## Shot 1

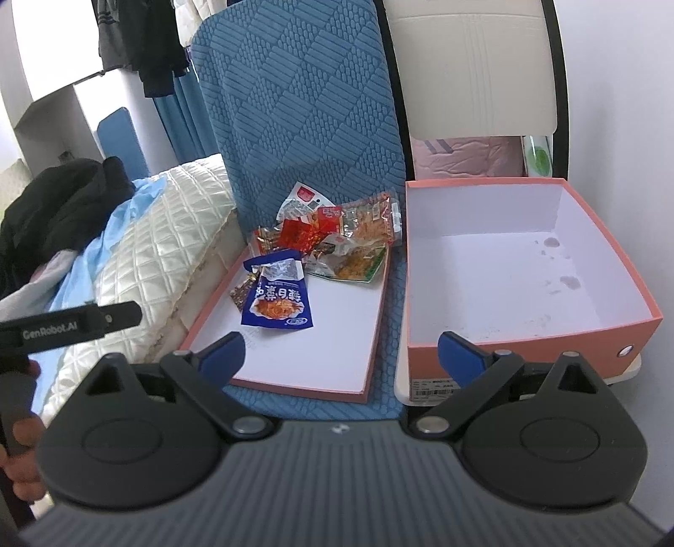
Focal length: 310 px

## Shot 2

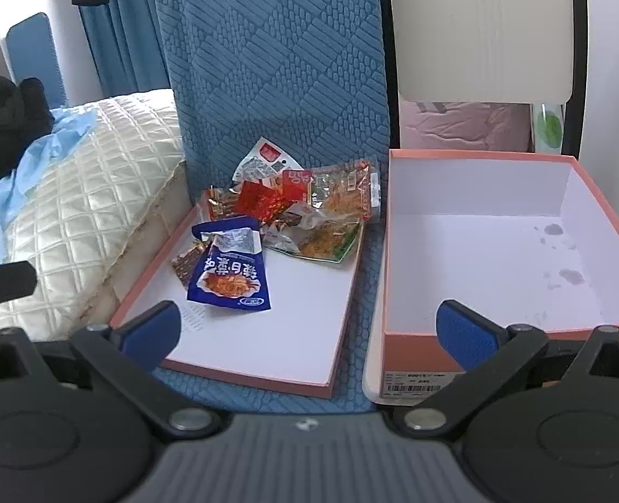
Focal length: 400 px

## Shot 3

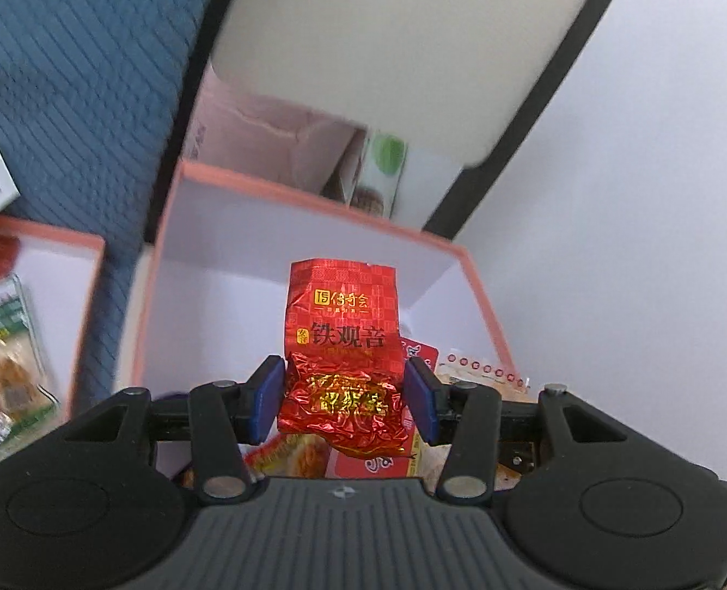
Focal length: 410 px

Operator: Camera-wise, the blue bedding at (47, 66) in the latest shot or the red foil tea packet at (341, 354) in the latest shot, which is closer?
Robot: The red foil tea packet is in front.
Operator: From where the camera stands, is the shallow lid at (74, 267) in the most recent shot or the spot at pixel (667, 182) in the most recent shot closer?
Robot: Going with the shallow lid at (74, 267) in the most recent shot.
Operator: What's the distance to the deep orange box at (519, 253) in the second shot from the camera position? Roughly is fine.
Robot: Roughly 53cm.
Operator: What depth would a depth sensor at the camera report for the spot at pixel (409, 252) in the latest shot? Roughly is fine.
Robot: Approximately 40cm.
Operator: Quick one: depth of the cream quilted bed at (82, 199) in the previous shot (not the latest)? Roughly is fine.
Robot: 53cm or so.
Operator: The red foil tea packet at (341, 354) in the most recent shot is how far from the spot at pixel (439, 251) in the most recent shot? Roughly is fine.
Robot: About 28cm.
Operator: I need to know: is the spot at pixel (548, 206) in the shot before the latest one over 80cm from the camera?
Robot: No.
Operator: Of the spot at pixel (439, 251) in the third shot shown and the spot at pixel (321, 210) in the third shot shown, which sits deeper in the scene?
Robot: The farther one is the spot at pixel (439, 251) in the third shot shown.
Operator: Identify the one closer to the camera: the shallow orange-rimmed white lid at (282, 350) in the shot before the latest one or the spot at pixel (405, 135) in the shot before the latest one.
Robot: It's the shallow orange-rimmed white lid at (282, 350) in the shot before the latest one.
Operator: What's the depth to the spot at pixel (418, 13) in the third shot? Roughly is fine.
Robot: Approximately 28cm.
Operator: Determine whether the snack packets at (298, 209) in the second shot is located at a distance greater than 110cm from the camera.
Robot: No.
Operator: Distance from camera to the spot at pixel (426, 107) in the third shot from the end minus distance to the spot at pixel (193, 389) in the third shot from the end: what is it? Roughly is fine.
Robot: Roughly 41cm farther from the camera.
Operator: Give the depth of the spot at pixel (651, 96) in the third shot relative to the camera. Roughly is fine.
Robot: It's roughly 40cm from the lens.
